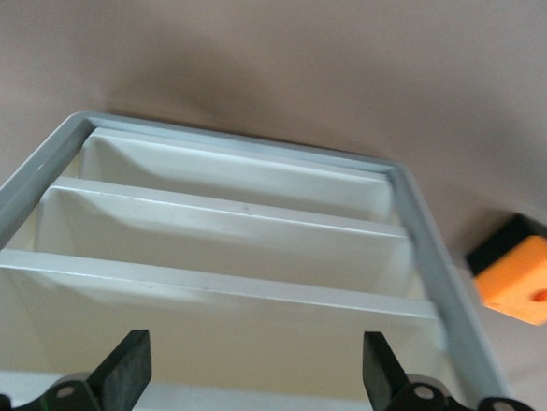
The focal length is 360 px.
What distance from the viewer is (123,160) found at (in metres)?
0.30

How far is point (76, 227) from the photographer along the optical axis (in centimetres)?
25.9

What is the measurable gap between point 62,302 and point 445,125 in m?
0.31

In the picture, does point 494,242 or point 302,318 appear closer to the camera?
point 302,318

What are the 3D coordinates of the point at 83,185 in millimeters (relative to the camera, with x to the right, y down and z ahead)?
(-127, -13, 243)

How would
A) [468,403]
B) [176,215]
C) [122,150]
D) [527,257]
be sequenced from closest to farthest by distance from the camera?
[468,403], [176,215], [122,150], [527,257]

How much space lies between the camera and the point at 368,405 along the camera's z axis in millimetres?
170

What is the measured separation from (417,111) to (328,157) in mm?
81

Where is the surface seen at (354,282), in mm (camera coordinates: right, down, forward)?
(65, 62, 288)

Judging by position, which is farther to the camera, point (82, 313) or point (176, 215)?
point (176, 215)

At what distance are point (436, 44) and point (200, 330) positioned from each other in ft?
0.84

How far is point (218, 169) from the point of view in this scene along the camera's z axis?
1.021 ft

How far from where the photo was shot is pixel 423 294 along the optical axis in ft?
0.77

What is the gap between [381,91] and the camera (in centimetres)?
28.6

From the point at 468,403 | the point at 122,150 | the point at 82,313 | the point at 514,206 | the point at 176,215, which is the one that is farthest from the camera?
the point at 514,206

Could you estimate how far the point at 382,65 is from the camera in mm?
273

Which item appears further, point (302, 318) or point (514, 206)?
point (514, 206)

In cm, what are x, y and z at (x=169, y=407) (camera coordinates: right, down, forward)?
(-4.4, 8.6, 15.1)

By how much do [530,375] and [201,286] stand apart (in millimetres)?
617

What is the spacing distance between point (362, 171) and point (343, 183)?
2.0 centimetres

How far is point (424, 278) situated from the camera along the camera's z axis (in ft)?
0.78

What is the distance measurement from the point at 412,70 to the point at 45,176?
0.27 metres

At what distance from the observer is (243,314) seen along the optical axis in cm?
21.0
